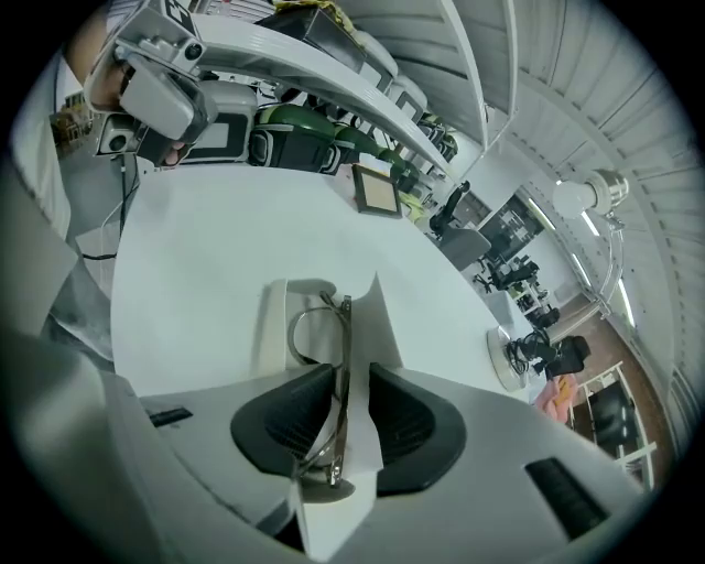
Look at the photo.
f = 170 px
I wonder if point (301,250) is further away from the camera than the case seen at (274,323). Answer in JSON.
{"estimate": true}
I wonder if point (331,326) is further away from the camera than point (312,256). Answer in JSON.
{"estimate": false}
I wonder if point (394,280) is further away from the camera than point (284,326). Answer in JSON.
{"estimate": true}
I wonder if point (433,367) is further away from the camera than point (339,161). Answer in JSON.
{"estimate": false}
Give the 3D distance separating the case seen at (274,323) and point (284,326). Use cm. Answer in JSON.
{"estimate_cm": 0.9}
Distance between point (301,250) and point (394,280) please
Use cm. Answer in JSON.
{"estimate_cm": 14.4}
